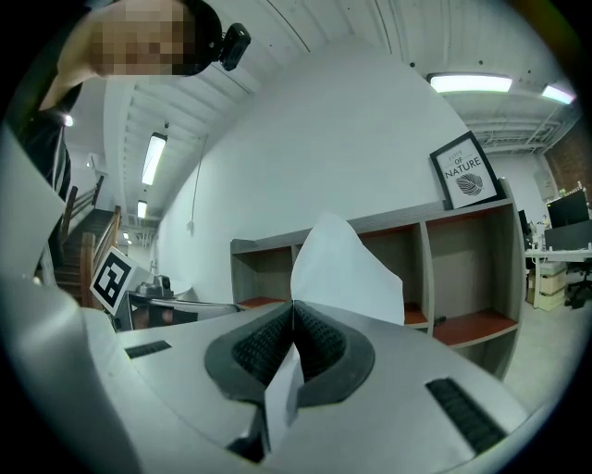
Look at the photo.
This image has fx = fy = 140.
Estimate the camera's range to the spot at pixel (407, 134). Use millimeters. Close to 341 mm.
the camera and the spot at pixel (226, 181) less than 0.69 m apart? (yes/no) no
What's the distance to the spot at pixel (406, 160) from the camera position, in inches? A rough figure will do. I'd say 14 in.
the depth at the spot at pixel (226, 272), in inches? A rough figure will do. 31 in from the camera.
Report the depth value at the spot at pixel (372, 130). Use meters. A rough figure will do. 0.41 m from the camera.
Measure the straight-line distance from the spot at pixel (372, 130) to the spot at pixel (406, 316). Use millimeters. Close to 593 mm.
